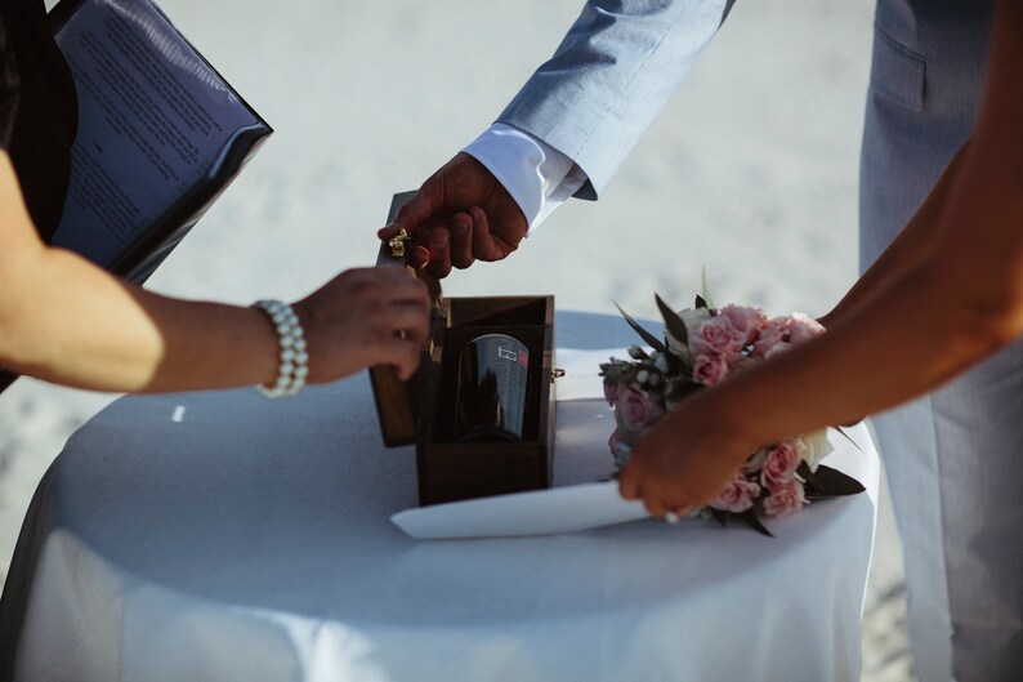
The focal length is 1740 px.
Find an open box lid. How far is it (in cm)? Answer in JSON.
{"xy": [385, 375], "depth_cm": 128.2}
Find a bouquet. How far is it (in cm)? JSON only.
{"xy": [711, 364], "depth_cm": 130.0}
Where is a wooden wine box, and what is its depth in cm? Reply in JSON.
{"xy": [439, 396], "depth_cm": 138.1}
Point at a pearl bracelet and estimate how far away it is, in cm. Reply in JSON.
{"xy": [289, 350], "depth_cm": 124.6}
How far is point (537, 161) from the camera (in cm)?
162.0
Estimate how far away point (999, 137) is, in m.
1.088
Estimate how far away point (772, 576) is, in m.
1.266
